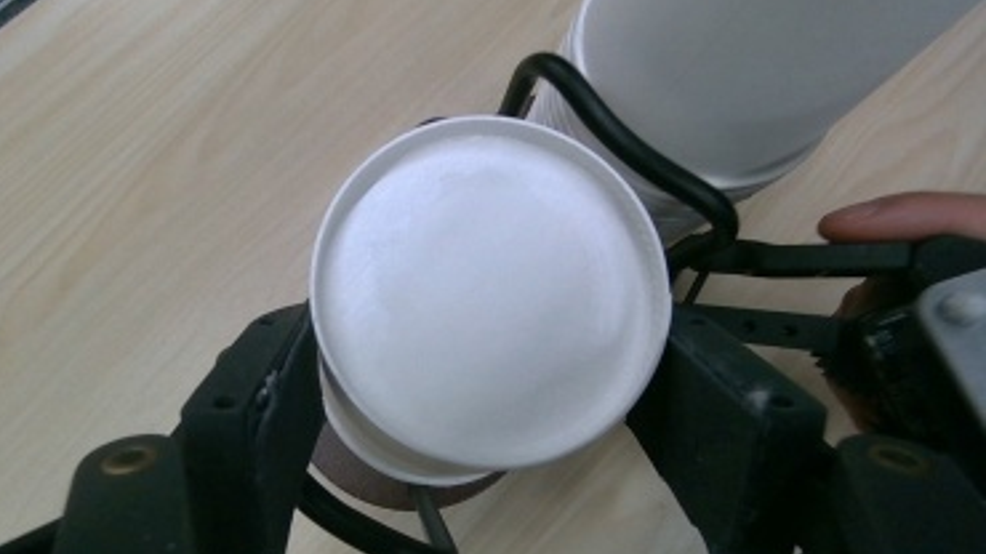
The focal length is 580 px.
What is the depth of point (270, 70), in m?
0.27
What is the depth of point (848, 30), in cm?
10.5
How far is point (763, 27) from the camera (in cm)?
10.9
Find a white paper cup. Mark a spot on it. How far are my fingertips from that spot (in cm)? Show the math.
Where the fingertips would meet: pixel (470, 347), depth ≈ 11.4 cm
White paper cup: pixel (494, 302), depth ≈ 8.5 cm
Ahead = object depth - fingertip depth = 8.5 - 11.4 = -2.9 cm
Right of the fingertips ≈ 0.1 cm
Down from the fingertips ≈ -0.8 cm
Total distance = √(ahead² + right² + down²) = √((-2.9)² + 0.1² + (-0.8)²) = 3.0 cm
